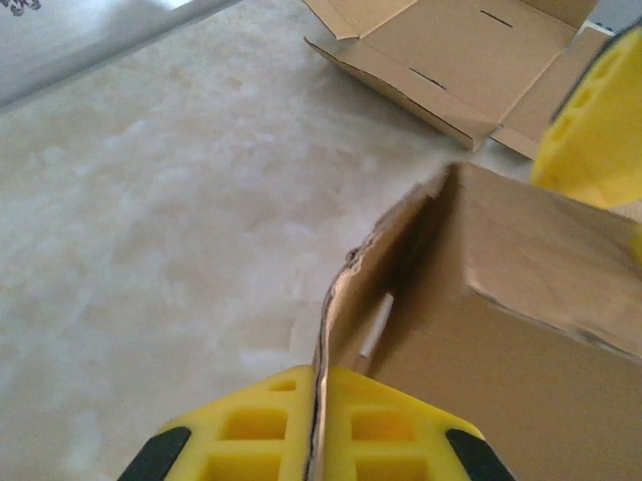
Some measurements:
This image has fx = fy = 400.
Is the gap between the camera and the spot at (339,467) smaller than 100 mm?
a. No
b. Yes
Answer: b.
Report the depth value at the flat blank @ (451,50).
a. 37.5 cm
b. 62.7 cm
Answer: a.
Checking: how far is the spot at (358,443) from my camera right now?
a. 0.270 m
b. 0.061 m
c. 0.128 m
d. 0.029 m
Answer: b.
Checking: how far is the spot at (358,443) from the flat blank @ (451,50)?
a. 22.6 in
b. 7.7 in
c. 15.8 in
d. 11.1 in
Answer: c.
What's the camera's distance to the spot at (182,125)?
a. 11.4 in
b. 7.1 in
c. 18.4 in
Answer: a.
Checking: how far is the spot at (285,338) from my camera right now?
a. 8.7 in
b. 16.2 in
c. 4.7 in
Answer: a.
